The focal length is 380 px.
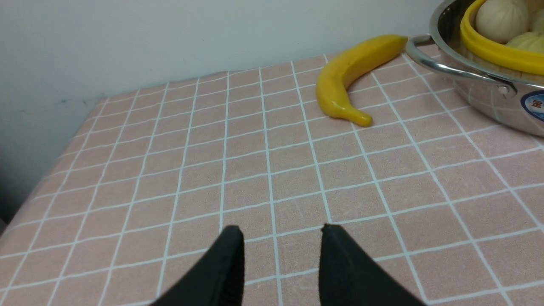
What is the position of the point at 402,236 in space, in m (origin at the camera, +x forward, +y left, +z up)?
(0.283, -0.095, -0.058)

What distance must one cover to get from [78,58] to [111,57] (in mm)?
47

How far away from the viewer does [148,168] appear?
408 mm

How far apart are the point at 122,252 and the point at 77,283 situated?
0.039 metres

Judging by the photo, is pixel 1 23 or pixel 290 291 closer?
pixel 290 291

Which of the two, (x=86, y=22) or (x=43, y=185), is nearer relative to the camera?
(x=43, y=185)

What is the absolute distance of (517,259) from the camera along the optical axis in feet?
0.828

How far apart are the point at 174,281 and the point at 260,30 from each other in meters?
0.352

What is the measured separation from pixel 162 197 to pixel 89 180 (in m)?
0.101

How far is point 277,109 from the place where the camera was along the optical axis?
1.482 ft

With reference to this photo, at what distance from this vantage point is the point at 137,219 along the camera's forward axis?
0.350 metres

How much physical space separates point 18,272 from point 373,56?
422mm

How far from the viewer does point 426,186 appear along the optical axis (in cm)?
31.5

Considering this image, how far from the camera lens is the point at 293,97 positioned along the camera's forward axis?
46.3 cm

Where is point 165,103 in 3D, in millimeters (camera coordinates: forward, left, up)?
(518, 145, 74)

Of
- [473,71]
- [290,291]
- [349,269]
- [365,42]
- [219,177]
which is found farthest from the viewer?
[365,42]

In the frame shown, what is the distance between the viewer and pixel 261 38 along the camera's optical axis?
52.5cm

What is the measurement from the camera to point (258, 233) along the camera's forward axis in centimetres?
31.0

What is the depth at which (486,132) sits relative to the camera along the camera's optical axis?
350mm

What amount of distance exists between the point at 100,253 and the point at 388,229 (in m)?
0.238

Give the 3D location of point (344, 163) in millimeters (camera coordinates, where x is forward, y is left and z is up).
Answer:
(355, -65, -6)

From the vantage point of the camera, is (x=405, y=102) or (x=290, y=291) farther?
(x=405, y=102)

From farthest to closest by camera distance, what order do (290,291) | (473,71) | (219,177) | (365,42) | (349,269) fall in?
(365,42), (219,177), (473,71), (290,291), (349,269)
